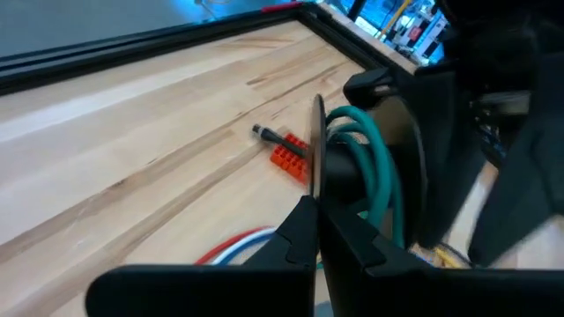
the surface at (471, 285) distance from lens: 34 millimetres
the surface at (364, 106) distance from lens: 192 millimetres
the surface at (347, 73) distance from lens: 547 millimetres
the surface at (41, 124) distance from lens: 265 millimetres
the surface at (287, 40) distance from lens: 543 millimetres
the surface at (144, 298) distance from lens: 35 millimetres
